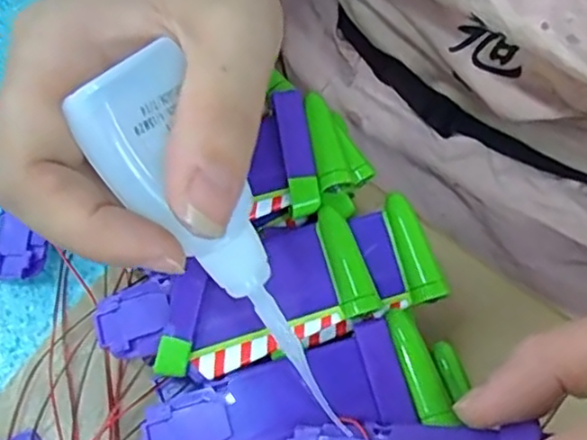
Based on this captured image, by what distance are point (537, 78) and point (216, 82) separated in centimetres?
18.5

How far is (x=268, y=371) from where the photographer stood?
212 mm

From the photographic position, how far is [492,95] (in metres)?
0.295

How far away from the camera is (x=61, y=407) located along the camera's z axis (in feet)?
0.745

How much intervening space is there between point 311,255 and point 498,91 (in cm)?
12.9

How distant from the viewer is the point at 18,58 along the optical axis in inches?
5.69

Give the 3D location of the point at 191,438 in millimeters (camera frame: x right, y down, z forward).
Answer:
(-33, 67, 203)

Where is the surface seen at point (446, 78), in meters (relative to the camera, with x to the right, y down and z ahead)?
(0.070, -0.067, 0.317)

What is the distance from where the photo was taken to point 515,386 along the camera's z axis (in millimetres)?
180

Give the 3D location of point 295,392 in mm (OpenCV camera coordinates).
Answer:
(-1, 54, 209)

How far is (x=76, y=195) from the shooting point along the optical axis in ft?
0.461

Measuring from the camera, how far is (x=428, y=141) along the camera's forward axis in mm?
353

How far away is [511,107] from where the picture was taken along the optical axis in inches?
11.59

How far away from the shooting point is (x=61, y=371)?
9.07 inches
